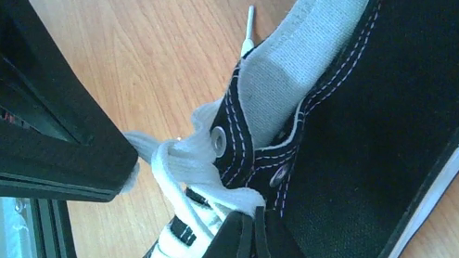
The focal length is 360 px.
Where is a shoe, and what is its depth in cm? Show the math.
Location: (346, 122)
Edge pixels: (244, 55), (442, 192)
Apparent span = √((442 - 244)² + (192 - 55)²) = 241 px
Real span ≈ 7.6 cm
Depth = focal length × real span / apparent span = 360 × 7.6 / 241 = 11.4 cm
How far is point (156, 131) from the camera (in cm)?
23.5
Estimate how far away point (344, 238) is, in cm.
12.0
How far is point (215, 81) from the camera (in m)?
0.20
